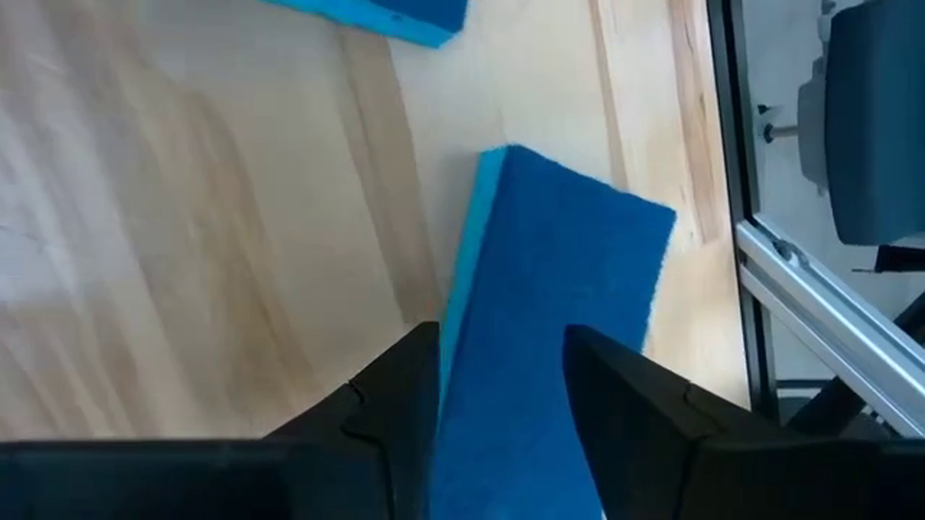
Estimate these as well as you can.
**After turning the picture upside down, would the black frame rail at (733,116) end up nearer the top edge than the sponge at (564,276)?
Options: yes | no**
no

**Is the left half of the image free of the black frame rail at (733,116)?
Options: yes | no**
yes

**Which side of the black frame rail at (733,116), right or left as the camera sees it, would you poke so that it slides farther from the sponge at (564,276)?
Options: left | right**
left

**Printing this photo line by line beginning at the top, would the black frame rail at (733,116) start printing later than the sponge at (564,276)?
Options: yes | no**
no

